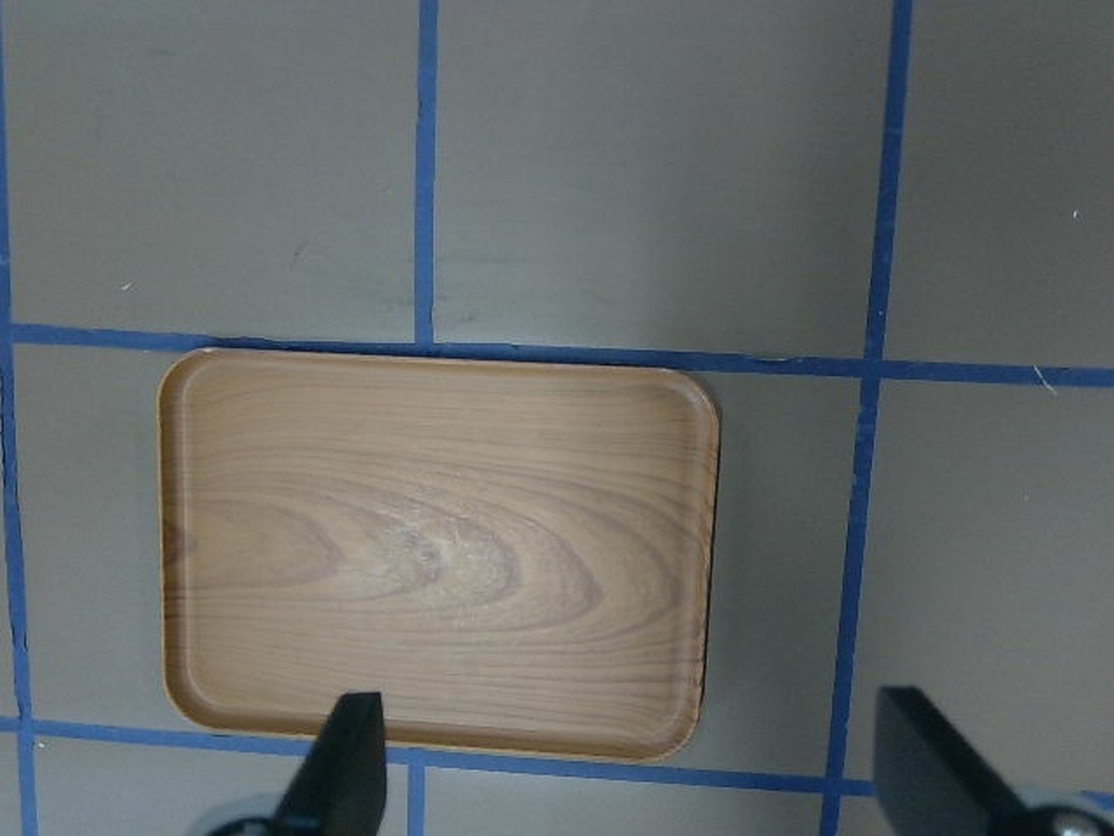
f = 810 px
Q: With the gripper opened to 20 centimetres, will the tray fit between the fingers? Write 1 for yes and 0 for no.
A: 0
